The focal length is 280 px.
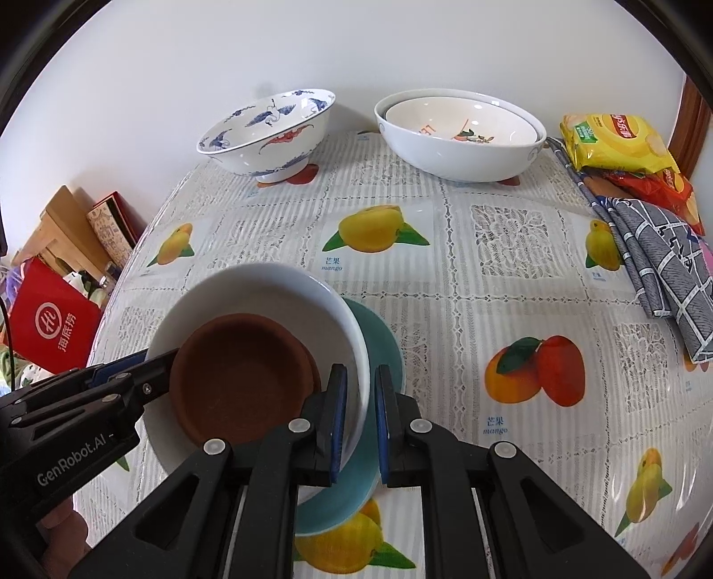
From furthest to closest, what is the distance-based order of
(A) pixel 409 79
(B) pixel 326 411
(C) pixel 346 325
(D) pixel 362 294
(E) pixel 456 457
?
(A) pixel 409 79 → (D) pixel 362 294 → (C) pixel 346 325 → (B) pixel 326 411 → (E) pixel 456 457

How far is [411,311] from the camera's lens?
7.62 inches

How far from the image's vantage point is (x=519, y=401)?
150 mm

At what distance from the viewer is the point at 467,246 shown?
216 millimetres

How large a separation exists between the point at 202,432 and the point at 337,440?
0.242 feet

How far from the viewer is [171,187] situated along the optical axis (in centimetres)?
45.2

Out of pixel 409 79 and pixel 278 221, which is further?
pixel 409 79

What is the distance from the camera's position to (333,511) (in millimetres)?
104

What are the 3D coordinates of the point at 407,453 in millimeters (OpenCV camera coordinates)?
(13, 43, 71)

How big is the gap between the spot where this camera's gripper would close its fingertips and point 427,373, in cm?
5.8

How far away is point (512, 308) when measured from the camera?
0.602ft

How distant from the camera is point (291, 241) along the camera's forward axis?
0.795ft

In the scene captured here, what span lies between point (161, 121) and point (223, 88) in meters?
0.154

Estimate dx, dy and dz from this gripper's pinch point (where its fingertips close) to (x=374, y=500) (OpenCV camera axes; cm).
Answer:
(0.6, 8.1, 0.4)

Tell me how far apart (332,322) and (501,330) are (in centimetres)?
12.3

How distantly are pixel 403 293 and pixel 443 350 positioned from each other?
0.171 feet

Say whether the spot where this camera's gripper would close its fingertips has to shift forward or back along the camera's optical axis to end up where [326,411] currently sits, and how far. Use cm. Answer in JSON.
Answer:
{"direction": "back", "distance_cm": 4.4}

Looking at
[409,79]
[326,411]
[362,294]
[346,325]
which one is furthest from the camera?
[409,79]

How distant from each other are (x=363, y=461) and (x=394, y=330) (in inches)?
3.75

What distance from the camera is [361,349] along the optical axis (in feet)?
0.354

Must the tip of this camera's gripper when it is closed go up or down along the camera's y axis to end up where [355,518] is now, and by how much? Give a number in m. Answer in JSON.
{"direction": "down", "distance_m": 0.092}

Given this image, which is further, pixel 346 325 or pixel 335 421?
pixel 346 325

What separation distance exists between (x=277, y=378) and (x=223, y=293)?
0.189 ft

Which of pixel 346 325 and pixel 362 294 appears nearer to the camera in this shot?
pixel 346 325

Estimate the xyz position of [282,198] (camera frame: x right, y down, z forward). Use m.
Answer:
(-0.089, -0.118, 0.284)

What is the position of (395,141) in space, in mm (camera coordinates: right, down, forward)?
(33, -158, 233)

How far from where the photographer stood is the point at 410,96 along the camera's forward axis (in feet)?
0.927
